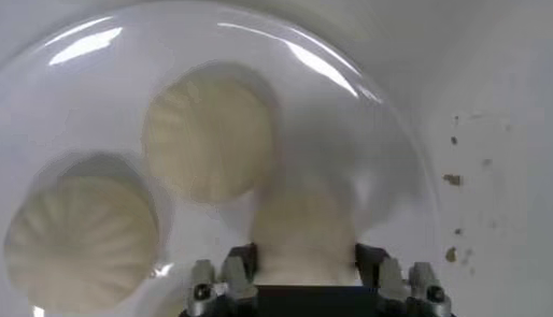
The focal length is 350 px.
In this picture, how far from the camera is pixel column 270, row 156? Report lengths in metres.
0.235
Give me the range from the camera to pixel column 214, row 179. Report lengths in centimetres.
22.0
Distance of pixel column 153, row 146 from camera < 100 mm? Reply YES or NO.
NO
